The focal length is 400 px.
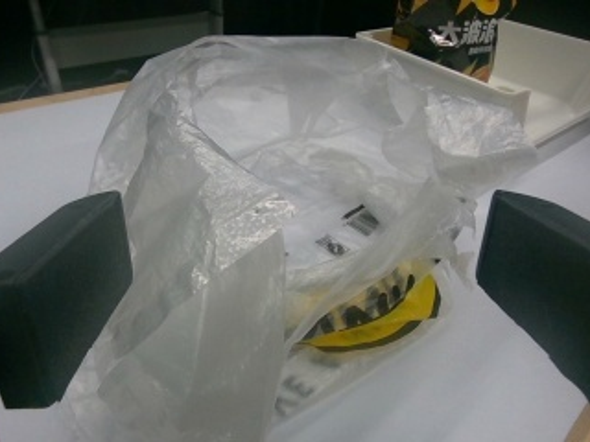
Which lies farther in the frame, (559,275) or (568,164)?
(568,164)

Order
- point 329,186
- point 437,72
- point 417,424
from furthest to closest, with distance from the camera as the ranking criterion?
point 437,72
point 329,186
point 417,424

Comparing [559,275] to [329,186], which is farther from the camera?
[329,186]

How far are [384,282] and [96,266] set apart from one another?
0.537ft

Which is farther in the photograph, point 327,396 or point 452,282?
point 452,282

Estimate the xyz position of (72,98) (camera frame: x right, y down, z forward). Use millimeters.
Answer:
(-272, -150, 477)

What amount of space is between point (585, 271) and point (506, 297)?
0.021 meters

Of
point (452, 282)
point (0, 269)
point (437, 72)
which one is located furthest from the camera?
point (437, 72)

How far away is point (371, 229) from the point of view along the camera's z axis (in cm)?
31.6

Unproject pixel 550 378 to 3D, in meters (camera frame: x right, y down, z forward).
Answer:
(0.147, 0.091, 0.234)

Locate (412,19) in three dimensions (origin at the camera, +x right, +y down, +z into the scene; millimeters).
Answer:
(122, -211, 420)

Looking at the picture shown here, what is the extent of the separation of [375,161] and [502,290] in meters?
0.253

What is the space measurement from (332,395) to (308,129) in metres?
0.201

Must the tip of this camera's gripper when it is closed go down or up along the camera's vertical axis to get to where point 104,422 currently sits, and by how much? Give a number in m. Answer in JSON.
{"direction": "down", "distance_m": 0.092}

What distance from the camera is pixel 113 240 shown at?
88mm

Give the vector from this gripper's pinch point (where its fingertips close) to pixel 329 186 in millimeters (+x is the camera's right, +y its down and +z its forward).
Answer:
(24, -31, 233)

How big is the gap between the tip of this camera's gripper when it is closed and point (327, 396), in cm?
13.2

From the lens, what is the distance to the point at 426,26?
41.5 cm

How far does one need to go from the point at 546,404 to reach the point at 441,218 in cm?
11.9

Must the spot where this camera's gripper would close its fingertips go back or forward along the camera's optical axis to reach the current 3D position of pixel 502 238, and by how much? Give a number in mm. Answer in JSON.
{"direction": "back", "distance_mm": 22}

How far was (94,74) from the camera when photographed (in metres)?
1.755

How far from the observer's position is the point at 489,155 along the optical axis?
19.6 centimetres

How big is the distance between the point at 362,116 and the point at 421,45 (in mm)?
168

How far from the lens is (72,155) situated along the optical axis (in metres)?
0.354

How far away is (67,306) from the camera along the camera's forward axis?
71 mm

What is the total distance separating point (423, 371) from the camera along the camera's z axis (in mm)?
228

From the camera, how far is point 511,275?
8.7 centimetres
